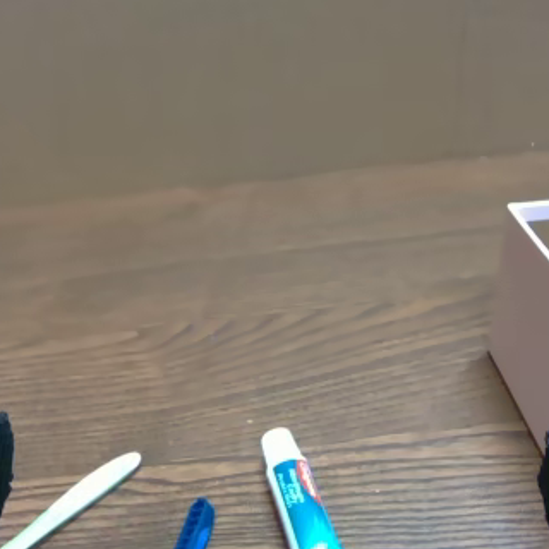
### For alignment with the toothpaste, how should the TCP move sideways and vertically in the tool frame?
right by 0.014 metres; down by 0.139 metres

